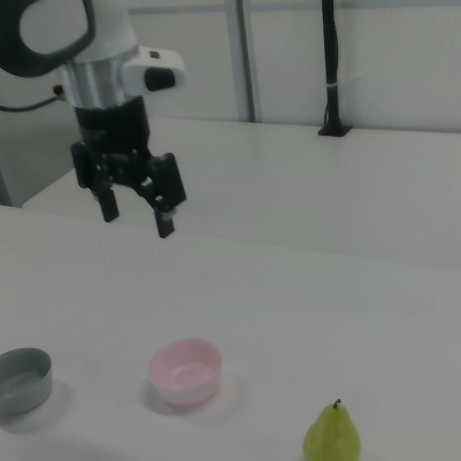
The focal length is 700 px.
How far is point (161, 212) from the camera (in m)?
0.800
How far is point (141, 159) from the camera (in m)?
0.769
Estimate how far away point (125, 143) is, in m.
0.752
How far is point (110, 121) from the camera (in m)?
0.735
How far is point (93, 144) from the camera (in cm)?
75.5
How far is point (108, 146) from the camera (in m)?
0.751
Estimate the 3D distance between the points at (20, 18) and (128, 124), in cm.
17.2
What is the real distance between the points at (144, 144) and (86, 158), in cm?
9.5
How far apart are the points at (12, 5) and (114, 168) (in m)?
0.237
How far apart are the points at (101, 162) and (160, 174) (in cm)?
8.4
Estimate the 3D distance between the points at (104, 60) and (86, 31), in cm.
4.4
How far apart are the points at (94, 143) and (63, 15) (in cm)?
15.7
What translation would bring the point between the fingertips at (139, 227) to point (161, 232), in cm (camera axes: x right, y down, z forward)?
3.1, 0.9, -3.7
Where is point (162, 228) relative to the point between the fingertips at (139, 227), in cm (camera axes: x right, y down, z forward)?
3.2, 0.4, -4.1
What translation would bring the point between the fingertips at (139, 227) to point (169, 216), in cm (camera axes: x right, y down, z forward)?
4.1, -0.9, -4.4
